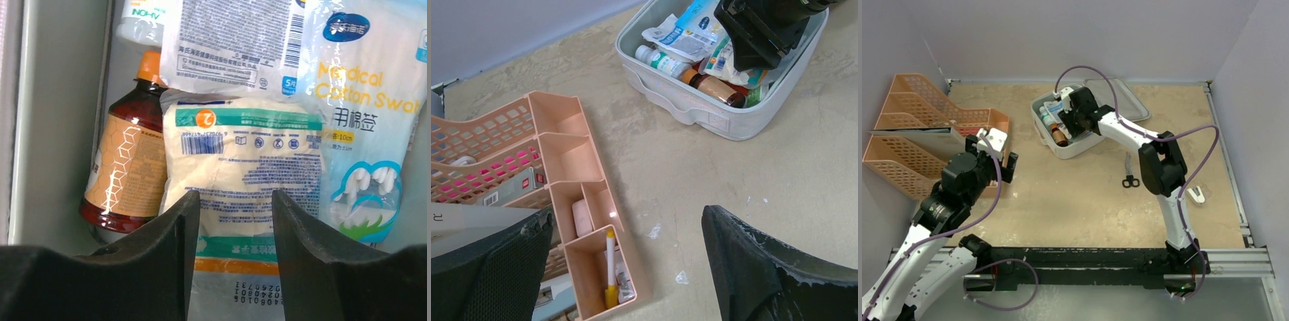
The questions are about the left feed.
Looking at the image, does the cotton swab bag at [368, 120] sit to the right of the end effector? yes
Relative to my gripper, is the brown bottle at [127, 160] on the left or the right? left
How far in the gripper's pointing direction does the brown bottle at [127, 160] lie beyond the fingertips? around 15 mm
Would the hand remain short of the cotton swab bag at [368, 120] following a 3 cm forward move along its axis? yes
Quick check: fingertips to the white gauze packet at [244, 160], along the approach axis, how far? around 15 mm
